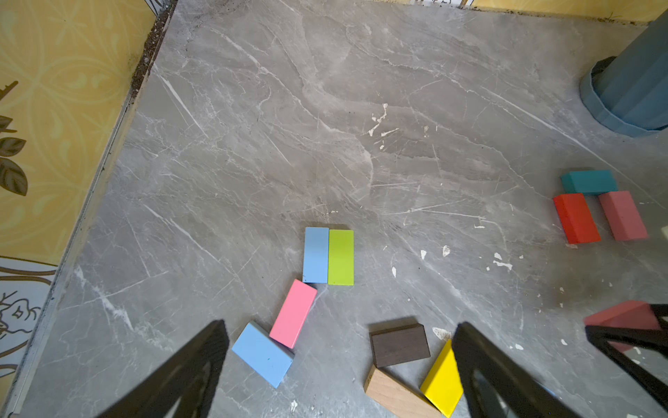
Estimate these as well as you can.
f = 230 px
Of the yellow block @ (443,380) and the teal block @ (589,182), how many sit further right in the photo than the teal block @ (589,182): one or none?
None
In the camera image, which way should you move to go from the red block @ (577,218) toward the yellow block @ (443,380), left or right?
Left
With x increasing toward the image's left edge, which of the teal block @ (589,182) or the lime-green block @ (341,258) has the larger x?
The lime-green block
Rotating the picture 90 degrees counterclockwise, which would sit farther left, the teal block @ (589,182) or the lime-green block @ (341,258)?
The teal block
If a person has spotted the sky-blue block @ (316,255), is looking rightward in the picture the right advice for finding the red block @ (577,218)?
Yes
